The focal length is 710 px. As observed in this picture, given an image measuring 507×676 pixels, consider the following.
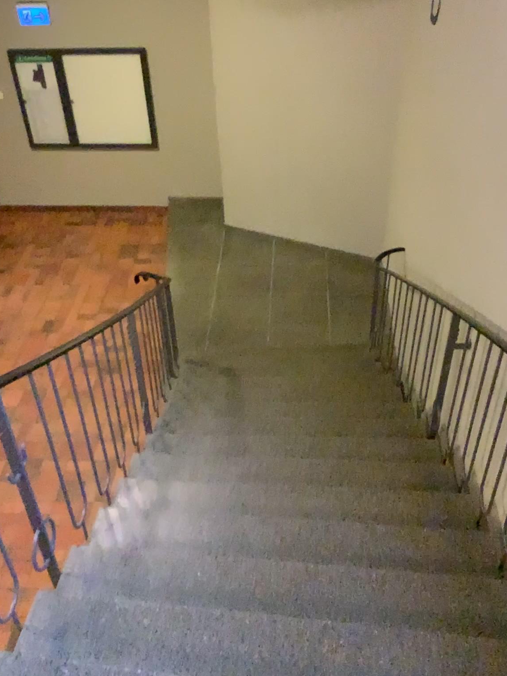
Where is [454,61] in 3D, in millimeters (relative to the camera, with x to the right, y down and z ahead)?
(1140, -1560, 3983)

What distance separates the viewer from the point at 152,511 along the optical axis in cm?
309

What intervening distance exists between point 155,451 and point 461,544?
66.3 inches

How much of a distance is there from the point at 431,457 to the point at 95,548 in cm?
187

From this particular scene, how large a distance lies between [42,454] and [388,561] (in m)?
1.34

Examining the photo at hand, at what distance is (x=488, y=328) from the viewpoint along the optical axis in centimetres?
304

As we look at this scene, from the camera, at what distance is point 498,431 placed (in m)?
2.90

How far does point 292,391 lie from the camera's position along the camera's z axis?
4.80m

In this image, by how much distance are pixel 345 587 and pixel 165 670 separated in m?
0.76

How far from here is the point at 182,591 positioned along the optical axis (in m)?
2.45

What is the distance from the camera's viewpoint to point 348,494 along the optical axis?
10.8 ft

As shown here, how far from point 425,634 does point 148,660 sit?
878mm

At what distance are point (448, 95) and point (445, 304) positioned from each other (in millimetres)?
1315

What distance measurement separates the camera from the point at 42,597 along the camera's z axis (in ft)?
7.63

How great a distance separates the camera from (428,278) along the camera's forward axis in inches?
182

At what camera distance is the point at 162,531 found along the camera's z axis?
9.53ft

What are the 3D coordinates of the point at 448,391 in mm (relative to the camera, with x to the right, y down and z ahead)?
(1042, 285, 3802)

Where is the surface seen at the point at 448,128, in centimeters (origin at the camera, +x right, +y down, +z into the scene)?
(115, -123, 416)
